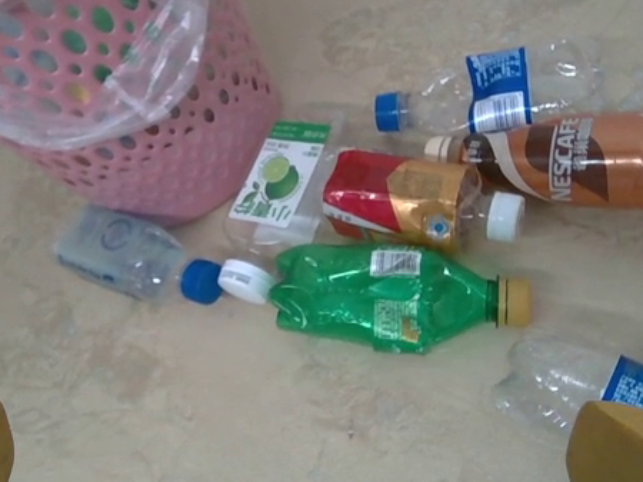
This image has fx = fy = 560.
Going straight to the green bottle at <400, 299> from the orange-brown bottle at <617, 159>, does the wrist move toward the image's left or right side? Return JSON. Answer: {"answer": "left"}
After the wrist spins the camera 360 degrees about its viewing axis, where does the blue cap at <200, 288> appear, left or right? Return JSON. Answer: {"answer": "left"}
Which way in the image would the green bottle at <400, 299> need to slide to cover the blue cap at <200, 288>, left or right? Return JSON. Answer: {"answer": "left"}
Suppose the image is mirrored top-to-bottom; is the orange-brown bottle at <617, 159> then positioned higher in it than the green bottle at <400, 299>? Return JSON. Answer: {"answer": "no"}
Scanning this photo from bottom to top, which do you reach first, the orange-brown bottle at <617, 159> or the blue cap at <200, 288>? Return JSON. Answer: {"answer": "the blue cap"}
If I tell the robot to shift its gripper leftward in the camera frame, will that help it reach the orange-brown bottle at <617, 159>? Return JSON. Answer: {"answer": "no"}
